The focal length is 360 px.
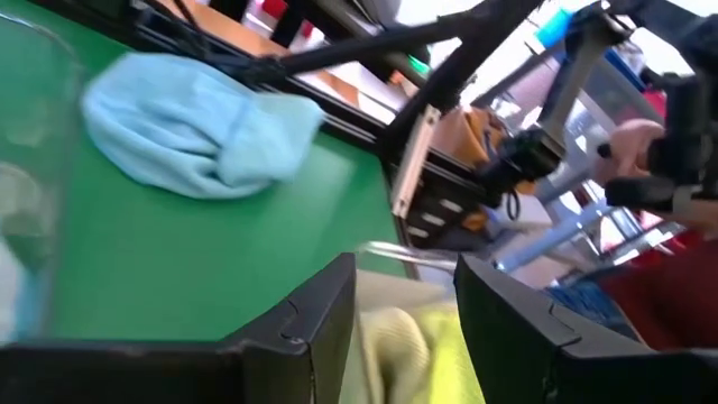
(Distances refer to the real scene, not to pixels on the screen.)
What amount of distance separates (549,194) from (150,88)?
3.457 feet

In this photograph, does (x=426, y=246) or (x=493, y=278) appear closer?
(x=493, y=278)

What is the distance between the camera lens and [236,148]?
315 millimetres

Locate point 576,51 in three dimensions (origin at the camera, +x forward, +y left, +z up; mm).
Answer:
(603, -359, 259)

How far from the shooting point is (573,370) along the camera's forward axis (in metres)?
0.051

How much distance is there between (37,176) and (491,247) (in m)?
1.010

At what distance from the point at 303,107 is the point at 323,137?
0.093m

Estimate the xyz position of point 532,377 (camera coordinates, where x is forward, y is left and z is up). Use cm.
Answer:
(6.2, -2.9, -3.0)

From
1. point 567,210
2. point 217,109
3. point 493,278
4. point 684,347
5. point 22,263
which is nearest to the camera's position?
point 493,278

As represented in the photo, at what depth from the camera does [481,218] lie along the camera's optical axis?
3.648 ft

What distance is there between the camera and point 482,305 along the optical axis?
0.082 meters

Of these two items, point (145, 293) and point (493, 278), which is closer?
point (493, 278)

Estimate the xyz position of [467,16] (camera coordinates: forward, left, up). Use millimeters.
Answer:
(397, -115, 208)

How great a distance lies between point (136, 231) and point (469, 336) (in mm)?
260

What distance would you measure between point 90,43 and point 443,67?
373 millimetres

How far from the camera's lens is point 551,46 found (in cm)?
115.7

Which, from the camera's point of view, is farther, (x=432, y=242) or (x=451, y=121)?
(x=451, y=121)

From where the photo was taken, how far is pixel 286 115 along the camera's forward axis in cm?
37.5

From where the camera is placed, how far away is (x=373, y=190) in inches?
18.87

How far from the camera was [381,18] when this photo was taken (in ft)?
2.340

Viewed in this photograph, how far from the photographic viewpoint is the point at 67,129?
11.03 inches

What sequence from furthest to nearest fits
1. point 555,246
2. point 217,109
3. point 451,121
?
point 555,246 → point 451,121 → point 217,109
